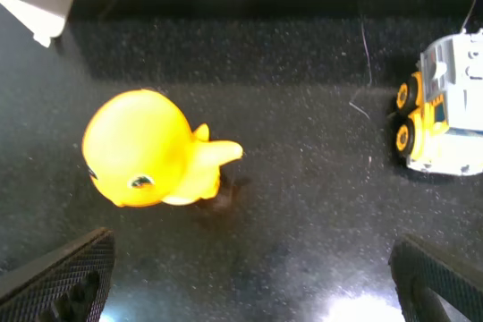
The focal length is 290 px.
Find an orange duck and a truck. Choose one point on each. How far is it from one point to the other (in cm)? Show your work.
Orange duck: at (153, 161), depth ~ 15.6 cm
Truck: at (456, 106), depth ~ 21.2 cm
Difference in the image plane ~ 21.2 cm
Depth difference = 21.2 - 15.6 = 5.6 cm
Distance = sqrt(difference in the image plane**2 + depth difference**2) = sqrt(21.2**2 + 5.6**2) = 21.9 cm
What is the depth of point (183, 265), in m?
0.265
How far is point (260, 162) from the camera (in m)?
0.286
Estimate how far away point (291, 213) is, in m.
0.267
